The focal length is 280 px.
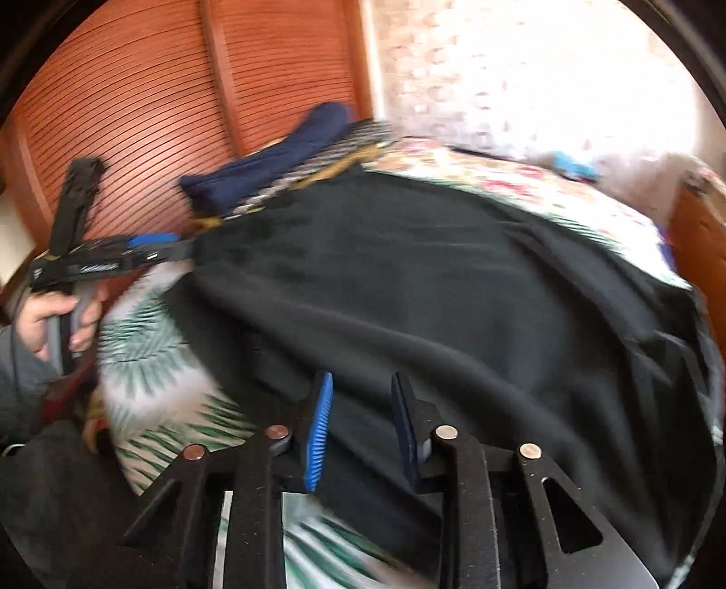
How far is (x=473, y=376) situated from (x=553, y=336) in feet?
0.316

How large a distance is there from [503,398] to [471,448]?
0.301ft

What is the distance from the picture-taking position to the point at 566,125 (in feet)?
3.706

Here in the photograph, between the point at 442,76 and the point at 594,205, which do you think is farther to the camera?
the point at 442,76

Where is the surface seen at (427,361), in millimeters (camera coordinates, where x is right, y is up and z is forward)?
(39, -31, 168)

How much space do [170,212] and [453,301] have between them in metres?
0.826

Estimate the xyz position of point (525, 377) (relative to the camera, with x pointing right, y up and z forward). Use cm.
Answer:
(11.0, -4.6, 16.8)

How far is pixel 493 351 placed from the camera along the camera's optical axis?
0.608ft

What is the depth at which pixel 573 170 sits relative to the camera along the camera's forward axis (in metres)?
1.217

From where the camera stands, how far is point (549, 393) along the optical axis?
157 mm

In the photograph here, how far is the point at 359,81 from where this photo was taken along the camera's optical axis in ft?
3.161

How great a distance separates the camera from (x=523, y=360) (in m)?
0.177

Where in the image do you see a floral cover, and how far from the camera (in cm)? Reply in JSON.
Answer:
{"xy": [522, 190], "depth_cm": 88.7}

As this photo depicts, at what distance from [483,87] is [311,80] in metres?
1.246

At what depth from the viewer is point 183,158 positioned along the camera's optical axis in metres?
0.616

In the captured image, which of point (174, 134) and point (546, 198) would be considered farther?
point (546, 198)

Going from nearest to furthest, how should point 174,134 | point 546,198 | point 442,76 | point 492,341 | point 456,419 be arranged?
point 456,419
point 492,341
point 174,134
point 546,198
point 442,76

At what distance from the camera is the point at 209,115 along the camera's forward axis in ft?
2.012
